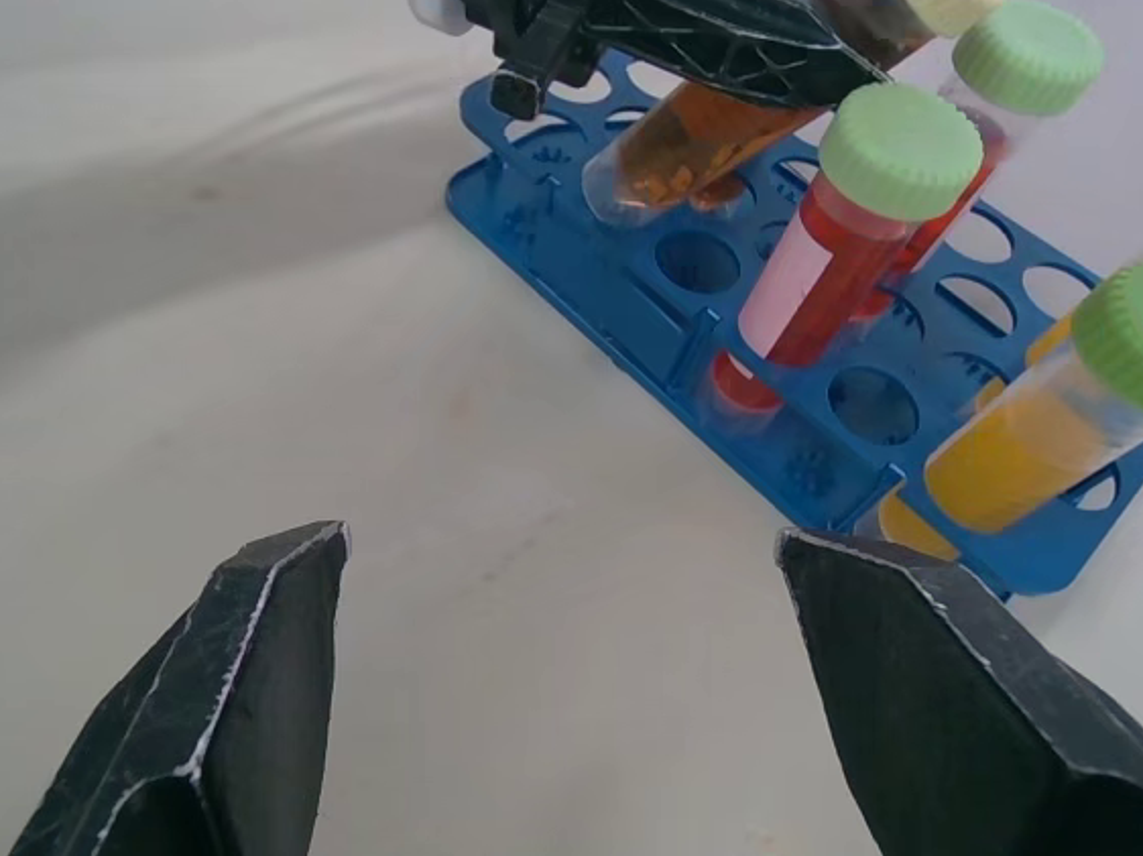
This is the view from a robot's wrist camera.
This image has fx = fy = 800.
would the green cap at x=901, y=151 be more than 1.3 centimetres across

yes

